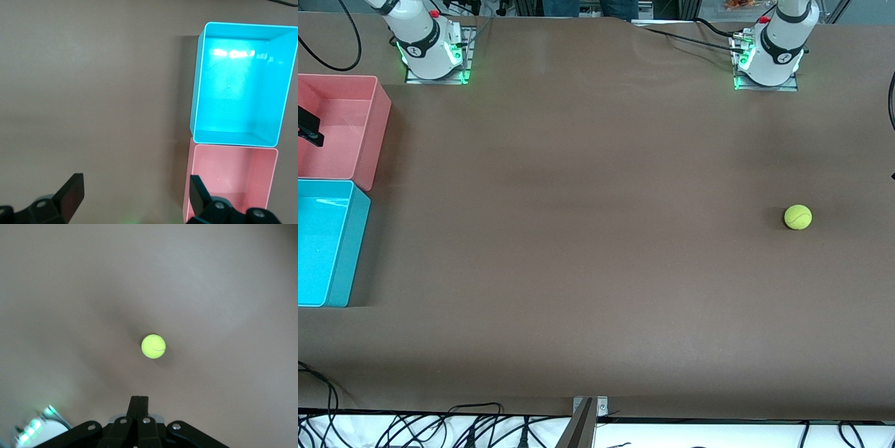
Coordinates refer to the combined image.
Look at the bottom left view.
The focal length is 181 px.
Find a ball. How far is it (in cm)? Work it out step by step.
Position in the image: (153, 346)
Edge pixels: (141, 346), (166, 346)
Size in the image = 166 - 141 = 25 px
Actual size ≈ 6.8 cm
Depth = focal length * actual size / size in the image = 181 * 6.8 / 25 = 49.2 cm
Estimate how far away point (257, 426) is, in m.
0.56
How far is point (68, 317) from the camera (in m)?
0.53
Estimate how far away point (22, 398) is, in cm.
61.1
